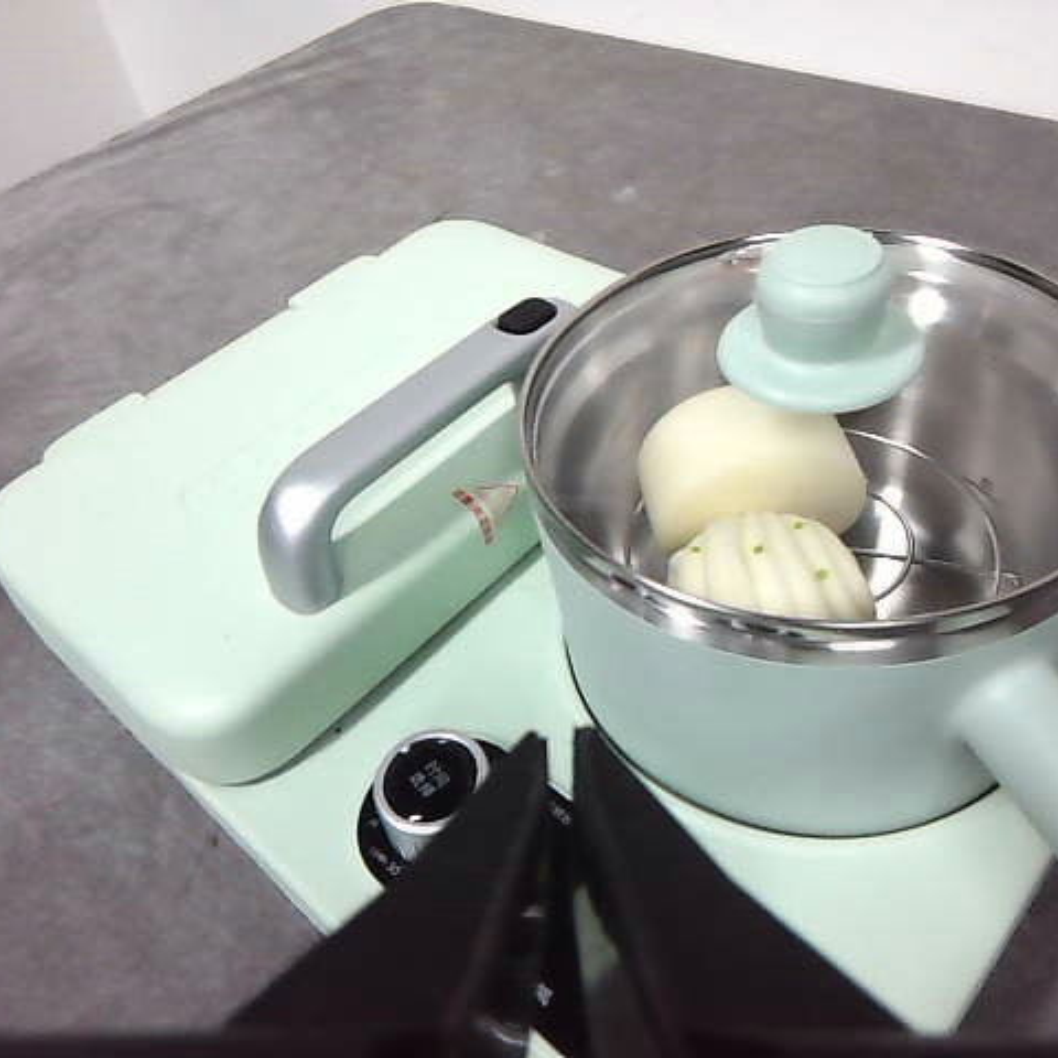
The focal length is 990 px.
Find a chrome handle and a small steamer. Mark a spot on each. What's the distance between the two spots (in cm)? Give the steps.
Chrome handle: pixel (386, 452), depth ≈ 30.3 cm
Small steamer: pixel (836, 664), depth ≈ 21.5 cm
Gap across the image ≈ 12.4 cm
Depth gap = 30.3 - 21.5 = 8.8 cm
Straight-line distance = √(gap across the image² + depth gap²) = √(12.4² + 8.8²) = 15.2 cm
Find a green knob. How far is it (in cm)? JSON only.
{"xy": [823, 309], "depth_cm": 22.8}
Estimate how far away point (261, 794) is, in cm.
30.2
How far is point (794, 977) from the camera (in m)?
0.07
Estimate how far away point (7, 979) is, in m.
0.33
